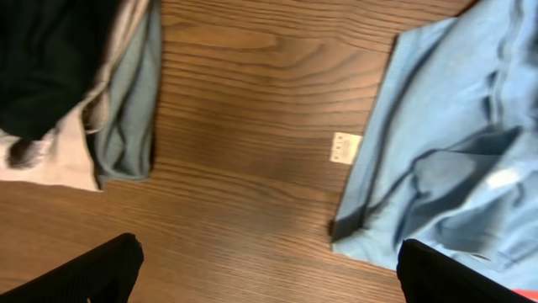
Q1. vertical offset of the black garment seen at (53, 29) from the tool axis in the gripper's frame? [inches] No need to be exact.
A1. up 3 in

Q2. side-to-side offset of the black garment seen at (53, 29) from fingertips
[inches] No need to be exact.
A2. left 5 in

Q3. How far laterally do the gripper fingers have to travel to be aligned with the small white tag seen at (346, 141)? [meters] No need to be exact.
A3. right 0.07 m

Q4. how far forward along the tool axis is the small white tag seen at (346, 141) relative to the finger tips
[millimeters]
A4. 145 mm

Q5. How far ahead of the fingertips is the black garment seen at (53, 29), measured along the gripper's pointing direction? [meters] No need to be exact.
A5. 0.09 m

